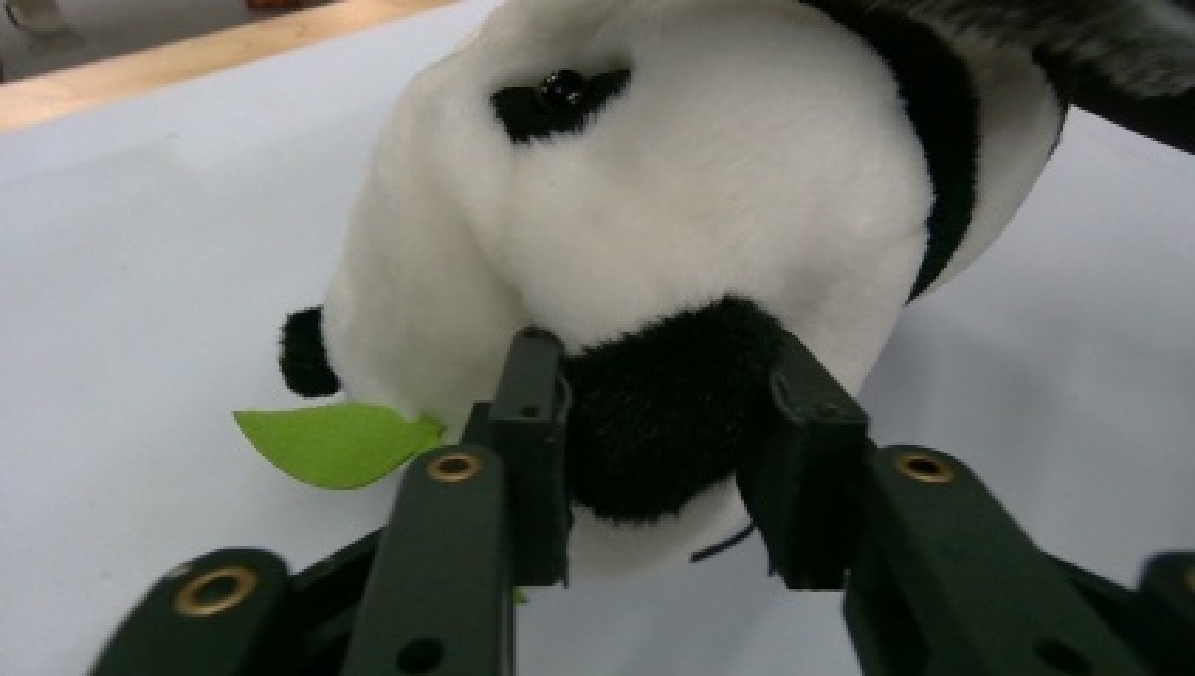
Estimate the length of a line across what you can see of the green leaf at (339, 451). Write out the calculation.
Real span ≈ 1.9 cm
Endpoints: (339, 404), (339, 488)
Span in pixels = 488 − 404 = 84 px
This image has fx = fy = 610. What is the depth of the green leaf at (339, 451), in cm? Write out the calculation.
Distance = focal length × real span / span in pixels = 610 × 1.9 / 84 = 13.8 cm
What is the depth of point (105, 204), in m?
0.220
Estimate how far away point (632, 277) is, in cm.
11.6
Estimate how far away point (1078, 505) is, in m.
0.208
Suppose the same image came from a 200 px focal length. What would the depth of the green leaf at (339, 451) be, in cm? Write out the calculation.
Distance = focal length × real span / span in pixels = 200 × 1.9 / 84 = 4.5 cm
